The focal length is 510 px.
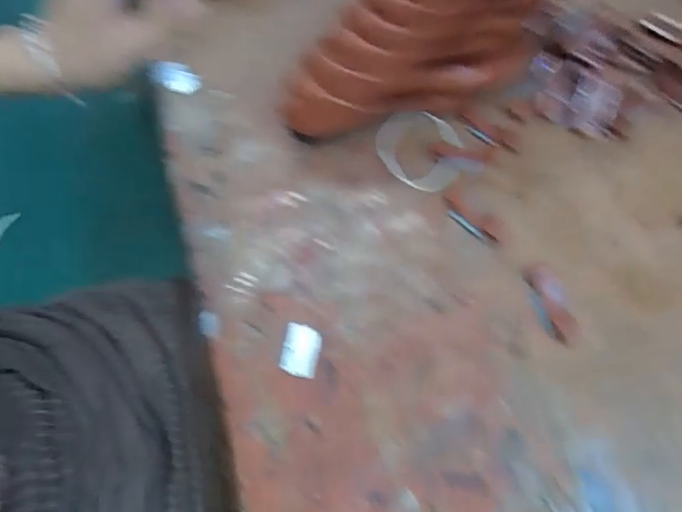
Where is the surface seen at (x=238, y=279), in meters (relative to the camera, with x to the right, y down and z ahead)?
(-0.089, 0.022, 0.451)

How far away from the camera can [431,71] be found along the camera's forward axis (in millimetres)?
460

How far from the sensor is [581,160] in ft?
1.611

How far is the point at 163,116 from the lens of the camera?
1.812 feet

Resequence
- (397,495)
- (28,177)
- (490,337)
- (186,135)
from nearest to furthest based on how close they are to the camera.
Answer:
(397,495) → (490,337) → (186,135) → (28,177)

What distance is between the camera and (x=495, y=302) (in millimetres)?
429

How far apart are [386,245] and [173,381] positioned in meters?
0.229

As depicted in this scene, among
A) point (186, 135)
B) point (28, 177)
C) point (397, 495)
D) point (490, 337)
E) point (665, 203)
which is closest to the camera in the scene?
point (397, 495)

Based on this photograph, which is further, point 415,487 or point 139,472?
point 139,472

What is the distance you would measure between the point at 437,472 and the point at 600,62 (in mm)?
443

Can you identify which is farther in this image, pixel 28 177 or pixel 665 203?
pixel 28 177

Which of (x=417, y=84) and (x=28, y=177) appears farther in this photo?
(x=28, y=177)

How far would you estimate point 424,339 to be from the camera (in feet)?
1.376

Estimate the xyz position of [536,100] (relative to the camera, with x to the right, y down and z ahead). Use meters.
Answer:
(0.201, -0.158, 0.515)

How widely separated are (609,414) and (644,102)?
0.324 m

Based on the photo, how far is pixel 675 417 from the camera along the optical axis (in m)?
0.373

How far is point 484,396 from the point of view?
38.9 cm

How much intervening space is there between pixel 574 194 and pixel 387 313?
0.709ft

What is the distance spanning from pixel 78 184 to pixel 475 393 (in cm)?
132.0

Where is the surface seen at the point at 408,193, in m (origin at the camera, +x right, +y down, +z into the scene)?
(0.066, -0.058, 0.485)

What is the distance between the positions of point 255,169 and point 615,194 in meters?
0.348

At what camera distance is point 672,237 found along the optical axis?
0.449 m

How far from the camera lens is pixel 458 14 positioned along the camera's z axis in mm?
423
